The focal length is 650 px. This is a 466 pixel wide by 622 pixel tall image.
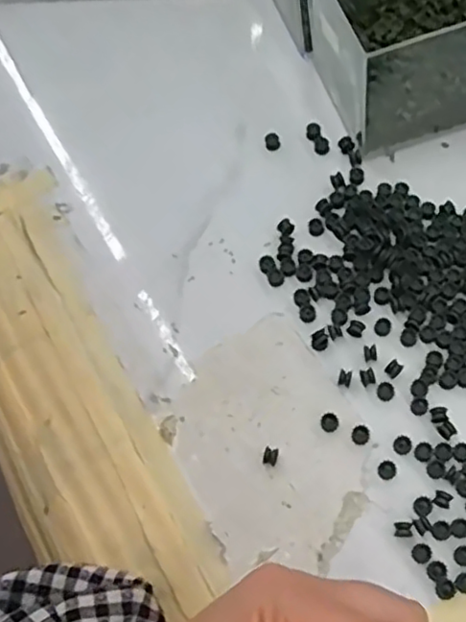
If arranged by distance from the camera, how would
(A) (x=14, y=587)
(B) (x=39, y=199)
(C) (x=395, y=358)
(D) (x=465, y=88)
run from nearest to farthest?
(A) (x=14, y=587)
(C) (x=395, y=358)
(D) (x=465, y=88)
(B) (x=39, y=199)

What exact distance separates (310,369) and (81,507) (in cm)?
12.7

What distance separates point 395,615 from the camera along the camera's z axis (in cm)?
19.3

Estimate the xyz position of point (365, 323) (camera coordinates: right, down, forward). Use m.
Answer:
(0.068, 0.008, 0.330)

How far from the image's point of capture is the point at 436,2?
40.1 cm

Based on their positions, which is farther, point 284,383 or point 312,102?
point 312,102

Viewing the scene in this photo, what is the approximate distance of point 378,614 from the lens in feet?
0.633

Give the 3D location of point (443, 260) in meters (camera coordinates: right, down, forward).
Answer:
(0.111, -0.025, 0.339)

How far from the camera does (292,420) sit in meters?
0.314

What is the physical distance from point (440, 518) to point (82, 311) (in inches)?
8.28

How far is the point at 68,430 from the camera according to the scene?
325 millimetres

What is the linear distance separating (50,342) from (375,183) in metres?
0.194

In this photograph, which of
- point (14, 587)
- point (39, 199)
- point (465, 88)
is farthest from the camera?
point (39, 199)

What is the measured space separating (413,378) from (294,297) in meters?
0.076

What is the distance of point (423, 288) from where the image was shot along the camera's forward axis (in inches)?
13.10

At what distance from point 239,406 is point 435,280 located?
12.0 centimetres

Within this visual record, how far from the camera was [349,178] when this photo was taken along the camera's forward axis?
377 mm

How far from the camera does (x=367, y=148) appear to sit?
0.378 m

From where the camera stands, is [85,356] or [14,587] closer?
[14,587]

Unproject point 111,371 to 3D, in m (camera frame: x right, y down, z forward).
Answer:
(-0.059, 0.033, 0.339)

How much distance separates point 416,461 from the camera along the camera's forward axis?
0.293m
